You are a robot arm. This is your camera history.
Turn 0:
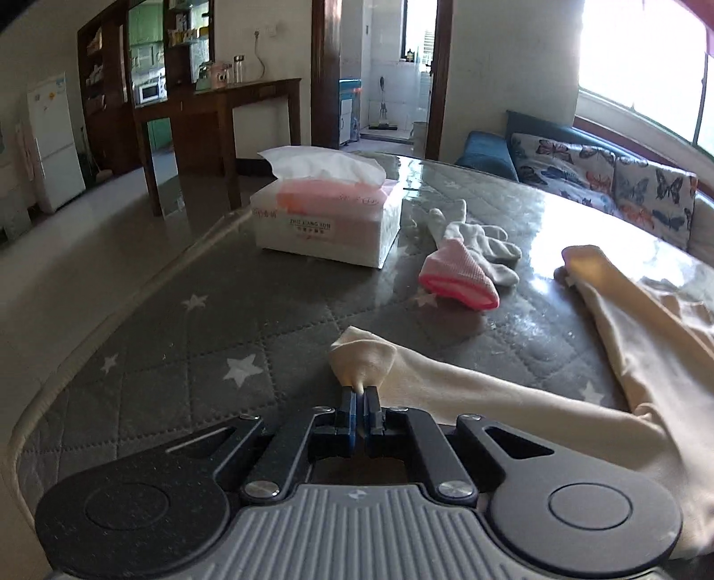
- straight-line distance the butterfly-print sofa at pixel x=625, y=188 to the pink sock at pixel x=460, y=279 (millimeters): 1850
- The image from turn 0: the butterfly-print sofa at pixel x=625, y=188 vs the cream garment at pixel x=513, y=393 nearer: cream garment
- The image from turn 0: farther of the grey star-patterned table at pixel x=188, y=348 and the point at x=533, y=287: point at x=533, y=287
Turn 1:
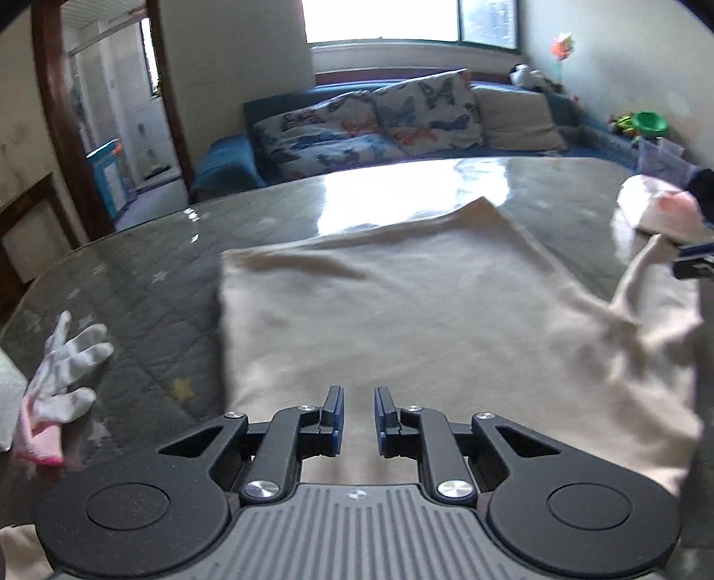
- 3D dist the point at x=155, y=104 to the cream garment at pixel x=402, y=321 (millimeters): 4378
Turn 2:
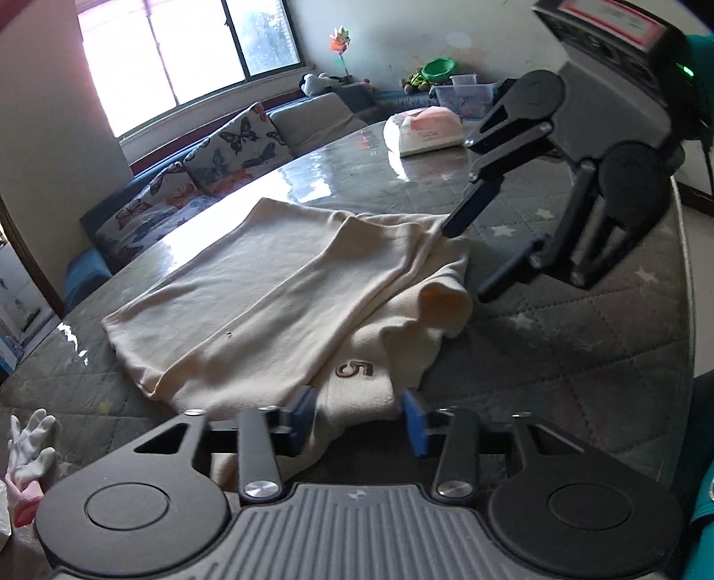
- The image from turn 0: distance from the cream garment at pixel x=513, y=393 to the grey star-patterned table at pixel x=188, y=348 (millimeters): 212
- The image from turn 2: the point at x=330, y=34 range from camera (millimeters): 2217
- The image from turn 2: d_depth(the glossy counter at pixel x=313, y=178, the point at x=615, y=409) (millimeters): 374
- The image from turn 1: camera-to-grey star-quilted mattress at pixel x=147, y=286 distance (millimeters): 290
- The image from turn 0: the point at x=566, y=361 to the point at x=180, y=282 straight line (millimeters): 331
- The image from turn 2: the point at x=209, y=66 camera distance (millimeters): 2048
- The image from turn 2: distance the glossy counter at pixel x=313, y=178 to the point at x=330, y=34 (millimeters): 2907
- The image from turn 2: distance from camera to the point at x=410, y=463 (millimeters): 147
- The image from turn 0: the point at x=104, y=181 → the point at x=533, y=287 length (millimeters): 4369
